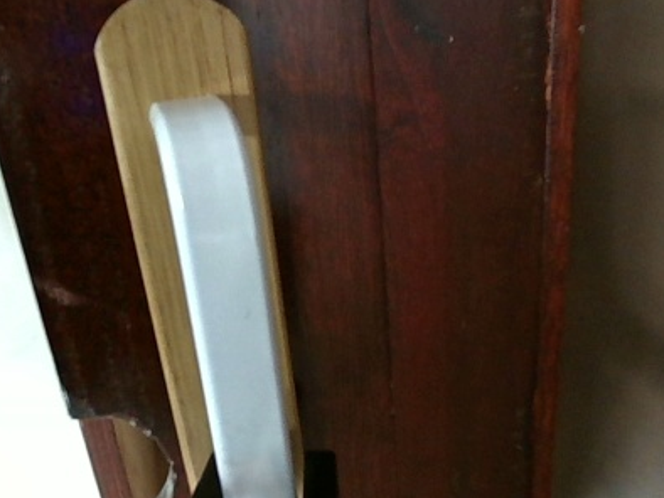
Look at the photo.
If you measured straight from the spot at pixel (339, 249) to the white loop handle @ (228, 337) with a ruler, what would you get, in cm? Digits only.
13.4
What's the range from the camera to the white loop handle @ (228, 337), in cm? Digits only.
12.1
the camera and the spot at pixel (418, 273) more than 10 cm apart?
yes
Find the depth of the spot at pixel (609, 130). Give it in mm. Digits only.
243
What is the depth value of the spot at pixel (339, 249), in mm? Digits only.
252
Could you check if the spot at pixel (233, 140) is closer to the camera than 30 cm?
yes
